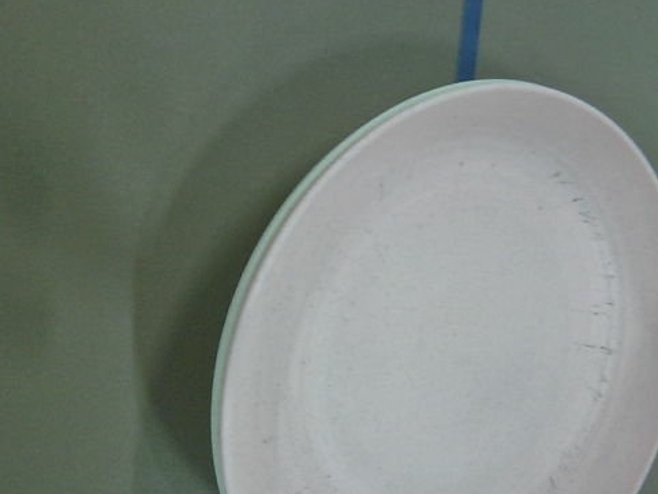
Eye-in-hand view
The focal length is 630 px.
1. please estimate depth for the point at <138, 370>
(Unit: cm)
21.6 cm
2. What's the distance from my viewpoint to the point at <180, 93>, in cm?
20.6 cm
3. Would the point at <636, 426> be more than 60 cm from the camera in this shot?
No
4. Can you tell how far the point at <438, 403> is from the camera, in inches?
10.1 in
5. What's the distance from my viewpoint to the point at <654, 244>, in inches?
11.2 in
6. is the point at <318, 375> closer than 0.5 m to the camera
Yes
